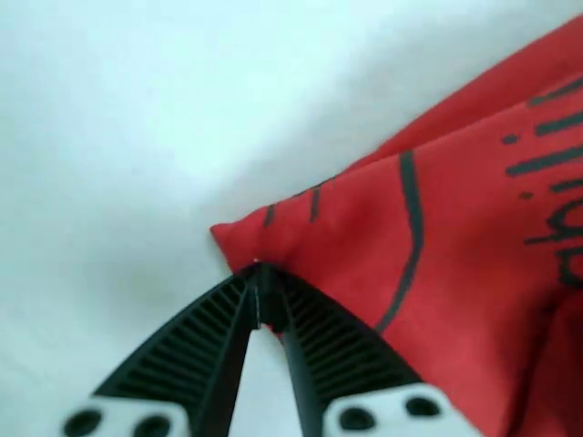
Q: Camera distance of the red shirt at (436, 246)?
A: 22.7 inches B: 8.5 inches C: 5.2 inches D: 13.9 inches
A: C
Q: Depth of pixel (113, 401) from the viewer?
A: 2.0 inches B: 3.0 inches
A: B
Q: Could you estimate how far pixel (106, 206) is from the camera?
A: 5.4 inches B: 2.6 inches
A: A
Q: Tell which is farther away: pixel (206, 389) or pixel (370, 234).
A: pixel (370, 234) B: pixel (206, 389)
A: A
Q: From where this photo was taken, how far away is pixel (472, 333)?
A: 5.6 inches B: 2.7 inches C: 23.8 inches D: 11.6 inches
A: A
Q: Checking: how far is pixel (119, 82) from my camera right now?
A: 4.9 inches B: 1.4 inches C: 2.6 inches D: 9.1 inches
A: A
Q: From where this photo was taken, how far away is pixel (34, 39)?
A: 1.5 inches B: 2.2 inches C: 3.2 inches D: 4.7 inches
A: D
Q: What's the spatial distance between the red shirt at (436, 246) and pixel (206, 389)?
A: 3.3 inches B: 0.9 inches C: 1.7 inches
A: A
